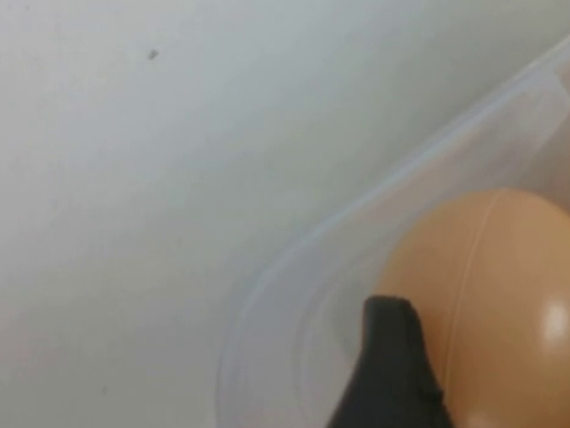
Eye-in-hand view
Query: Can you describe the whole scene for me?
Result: This is a blurry close-up of a pale, off-white surface with a see-through plastic container on the right. Inside the container is a rounded, shiny orange object, and a black gripper finger reaches up from the bottom edge in front of it.
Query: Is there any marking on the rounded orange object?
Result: Yes, a thin, lighter line runs along it like a seam.
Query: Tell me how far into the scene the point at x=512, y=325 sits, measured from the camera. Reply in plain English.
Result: I'd estimate 12.3cm.
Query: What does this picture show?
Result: A smooth, rounded orange object sits in a clear plastic container on a pale surface, with a dark gripper finger in front of it.
